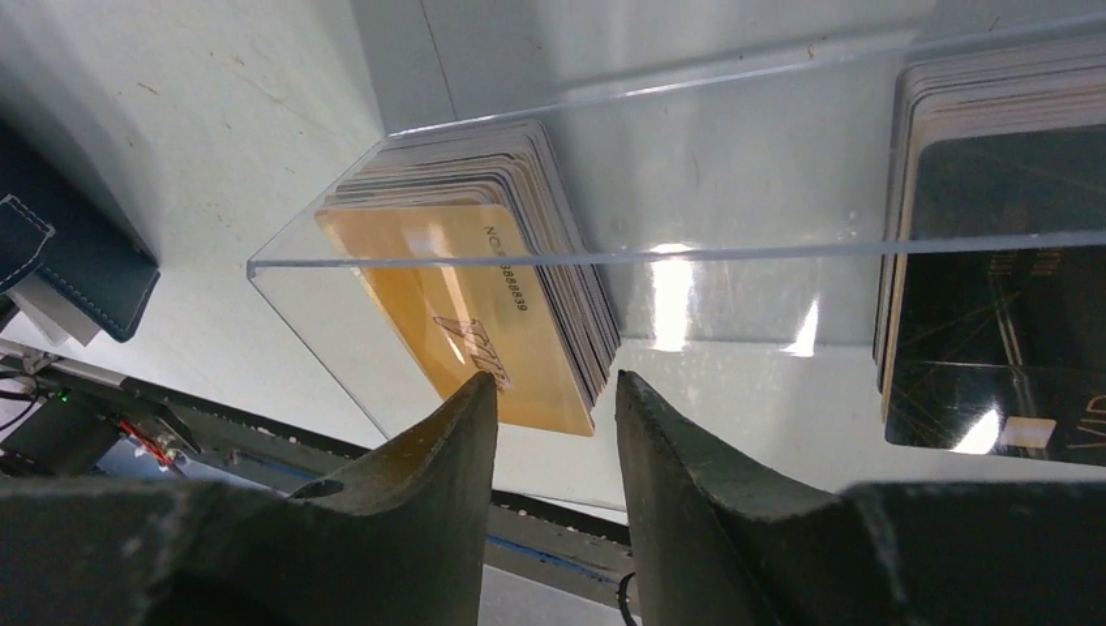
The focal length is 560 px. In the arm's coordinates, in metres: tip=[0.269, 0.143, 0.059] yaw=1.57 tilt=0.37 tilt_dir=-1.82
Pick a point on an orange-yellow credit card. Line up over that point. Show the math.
Orange-yellow credit card: at (470, 316)
Going straight down, the gripper lands at: (561, 368)
Error right in the picture ~ -0.025 m
Error up in the picture ~ 0.014 m
Picture right, in the arm's axes = (cos(yaw), sin(yaw)) = (cos(1.57), sin(1.57)) = (0.001, 1.000)
Picture up, in the arm's axes = (-sin(yaw), cos(yaw)) = (-1.000, 0.001)
Move = error right * picture right + error up * picture up = -0.025 * (0.001, 1.000) + 0.014 * (-1.000, 0.001) = (-0.014, -0.025) m
Target = tip + move = (0.269, 0.143) + (-0.014, -0.025) = (0.255, 0.118) m
Length of the move = sqrt((-0.014)**2 + (-0.025)**2) = 0.029 m
Lined up before the move (within 0.02 m)? 0.029 >= 0.02, so no
